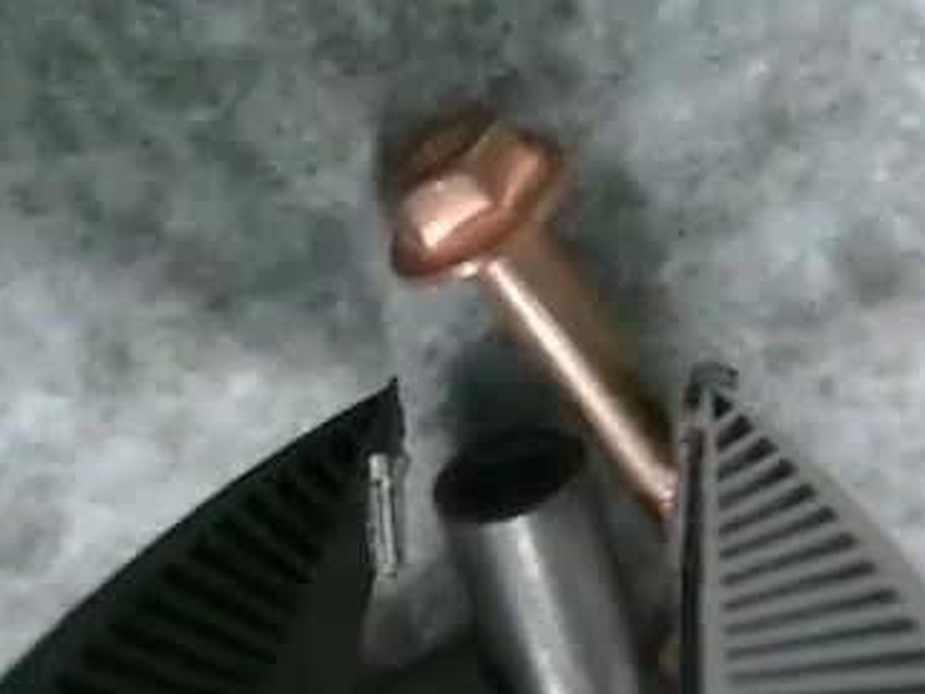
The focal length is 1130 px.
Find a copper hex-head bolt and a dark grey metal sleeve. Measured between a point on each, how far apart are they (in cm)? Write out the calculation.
Copper hex-head bolt: pixel (473, 187), depth ≈ 10.7 cm
Dark grey metal sleeve: pixel (519, 499), depth ≈ 11.7 cm
Offset across the image ≈ 3.2 cm
Depth offset = 11.7 - 10.7 = 1.0 cm
Total distance = √(offset across the image² + depth offset²) = √(3.2² + 1.0²) = 3.4 cm
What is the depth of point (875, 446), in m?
0.14
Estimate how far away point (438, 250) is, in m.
0.11
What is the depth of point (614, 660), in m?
0.12
